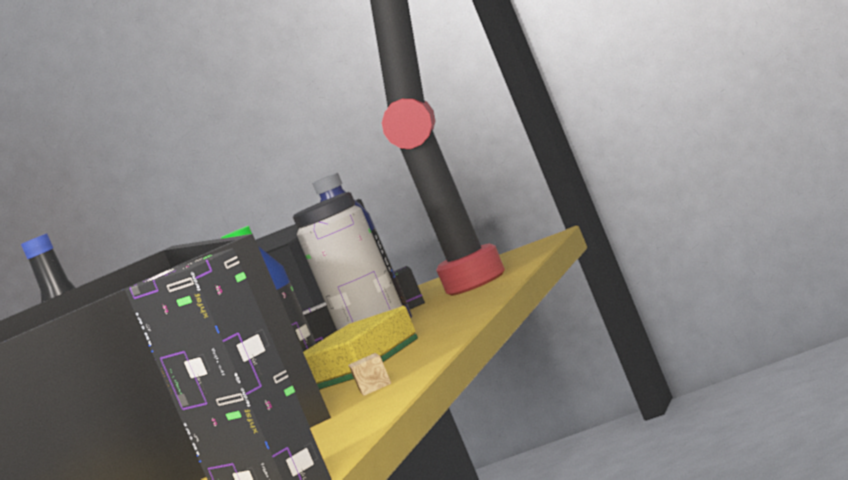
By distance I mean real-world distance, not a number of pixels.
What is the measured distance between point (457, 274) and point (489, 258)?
39 millimetres

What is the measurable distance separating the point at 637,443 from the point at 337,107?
1095 mm

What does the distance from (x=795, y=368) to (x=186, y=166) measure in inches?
61.50

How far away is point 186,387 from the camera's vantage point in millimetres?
1389

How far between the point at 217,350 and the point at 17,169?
3.667m

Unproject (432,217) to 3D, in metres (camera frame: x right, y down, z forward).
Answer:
(0.009, -0.024, 2.085)

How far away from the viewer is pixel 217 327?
4.391ft

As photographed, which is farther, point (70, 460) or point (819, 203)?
point (819, 203)

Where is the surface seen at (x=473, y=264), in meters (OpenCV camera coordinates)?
(0.053, 0.026, 2.067)

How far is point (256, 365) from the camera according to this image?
53.28 inches

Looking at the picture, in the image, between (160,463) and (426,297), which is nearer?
(160,463)

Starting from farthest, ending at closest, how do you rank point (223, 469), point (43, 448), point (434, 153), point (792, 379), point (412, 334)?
1. point (792, 379)
2. point (434, 153)
3. point (412, 334)
4. point (43, 448)
5. point (223, 469)

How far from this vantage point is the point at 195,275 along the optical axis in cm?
133.5

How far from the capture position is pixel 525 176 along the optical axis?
4.652 metres

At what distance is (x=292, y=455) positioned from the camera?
135.8 cm

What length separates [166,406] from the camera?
1.598 m

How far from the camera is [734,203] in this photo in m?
4.568
